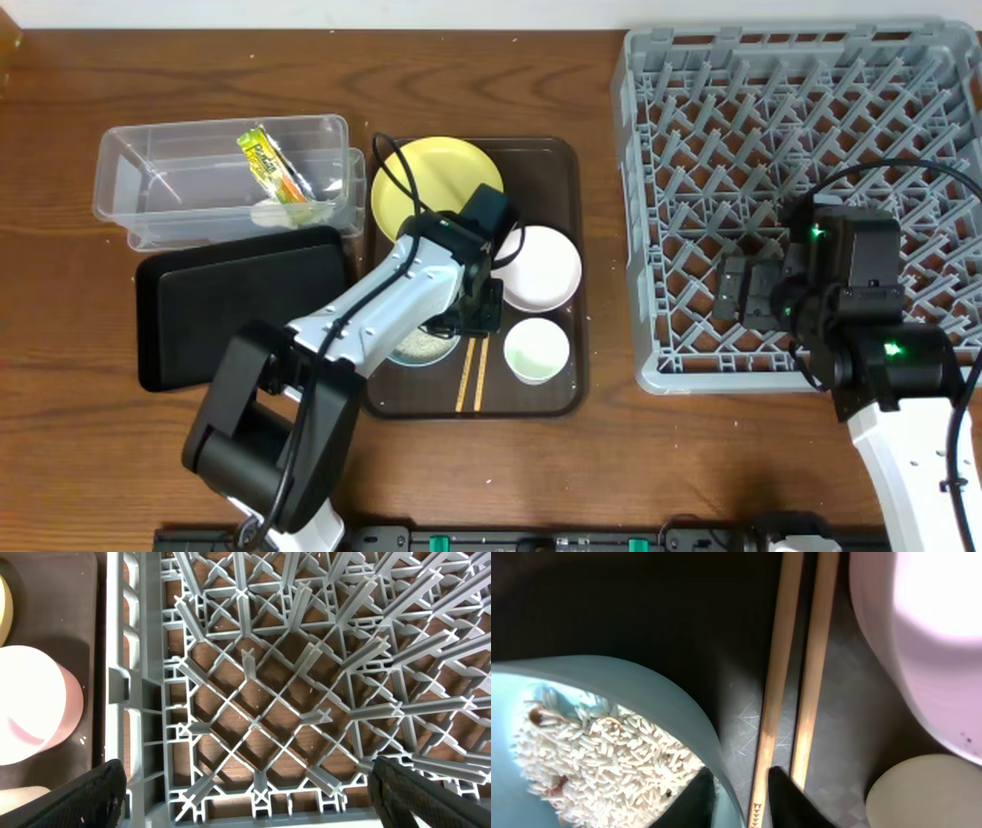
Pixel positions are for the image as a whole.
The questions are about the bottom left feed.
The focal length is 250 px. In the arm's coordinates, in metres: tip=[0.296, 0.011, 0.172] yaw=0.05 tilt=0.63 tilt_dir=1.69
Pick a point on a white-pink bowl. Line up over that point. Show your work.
White-pink bowl: pixel (38, 705)
Where the gripper would land: (253, 754)
Error right in the image ~ -0.250 m
Error up in the image ~ 0.054 m
Image right, in the arm's axes = (cos(yaw), sin(yaw)) = (cos(0.05), sin(0.05)) = (0.999, 0.050)
Image up, in the arm's axes = (-sin(yaw), cos(yaw)) = (-0.050, 0.999)
Move = error right * image right + error up * image up = -0.250 * (0.999, 0.050) + 0.054 * (-0.050, 0.999) = (-0.252, 0.041) m
Goal = tip + move = (0.296, 0.011) + (-0.252, 0.041) = (0.044, 0.052) m
Distance to move = sqrt((-0.252)**2 + 0.041**2) = 0.255 m
Already lined up (within 0.02 m)? 0.255 >= 0.02, so no
